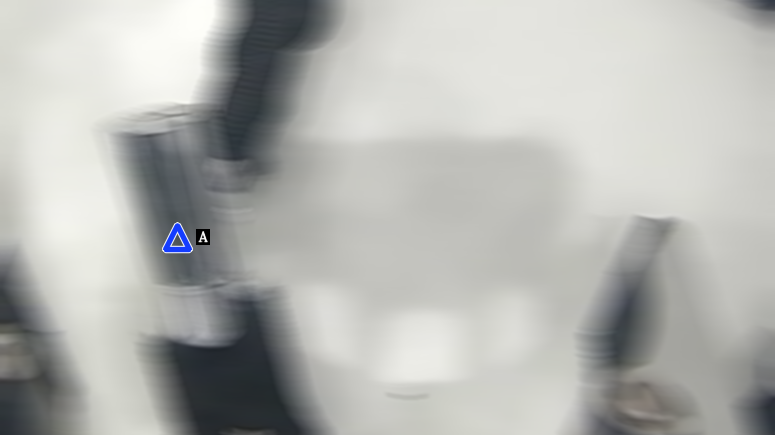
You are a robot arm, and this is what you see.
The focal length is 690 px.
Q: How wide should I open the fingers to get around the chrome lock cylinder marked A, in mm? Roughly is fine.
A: 18 mm
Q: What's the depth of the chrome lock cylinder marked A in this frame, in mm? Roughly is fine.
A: 136 mm
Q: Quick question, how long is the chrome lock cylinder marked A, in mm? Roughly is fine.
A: 48 mm
